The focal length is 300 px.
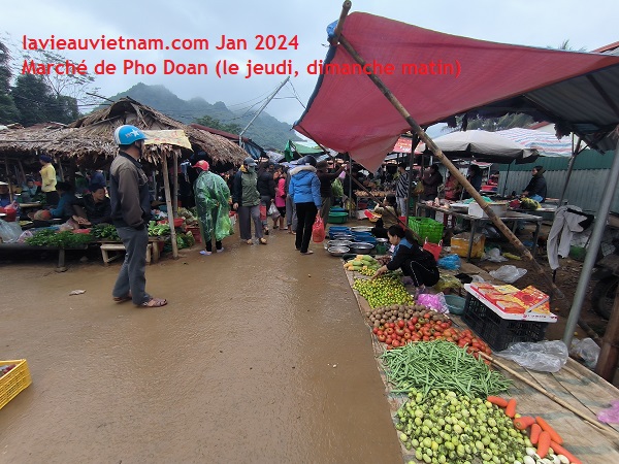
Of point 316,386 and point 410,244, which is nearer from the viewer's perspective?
point 316,386

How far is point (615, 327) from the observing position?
2.60 meters

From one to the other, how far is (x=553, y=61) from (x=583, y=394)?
267 cm

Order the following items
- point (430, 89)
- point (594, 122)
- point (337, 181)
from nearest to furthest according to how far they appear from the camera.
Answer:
point (430, 89) < point (594, 122) < point (337, 181)

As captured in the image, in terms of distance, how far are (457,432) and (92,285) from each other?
5.46 metres

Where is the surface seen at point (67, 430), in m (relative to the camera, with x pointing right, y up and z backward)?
(-1.77, -1.45, -2.16)

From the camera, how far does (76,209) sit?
648cm

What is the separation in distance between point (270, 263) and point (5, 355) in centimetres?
383

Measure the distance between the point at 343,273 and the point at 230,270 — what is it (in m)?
2.12

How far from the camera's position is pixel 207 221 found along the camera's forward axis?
255 inches

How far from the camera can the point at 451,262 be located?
544cm

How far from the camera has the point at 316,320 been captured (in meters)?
3.80

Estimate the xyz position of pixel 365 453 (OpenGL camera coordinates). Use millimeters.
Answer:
(376, -1479, -1974)

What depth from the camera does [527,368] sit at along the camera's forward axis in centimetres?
273

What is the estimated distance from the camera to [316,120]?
4.88 meters

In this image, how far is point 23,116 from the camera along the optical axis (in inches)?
1029

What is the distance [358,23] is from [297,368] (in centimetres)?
298

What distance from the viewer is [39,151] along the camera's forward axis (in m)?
6.26

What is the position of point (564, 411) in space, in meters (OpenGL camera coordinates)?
(1.94, -1.36, -2.24)

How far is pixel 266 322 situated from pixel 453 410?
2246 millimetres

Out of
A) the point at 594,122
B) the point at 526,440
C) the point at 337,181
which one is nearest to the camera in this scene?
the point at 526,440

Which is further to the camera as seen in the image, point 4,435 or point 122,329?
point 122,329

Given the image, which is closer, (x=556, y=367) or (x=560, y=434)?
(x=560, y=434)
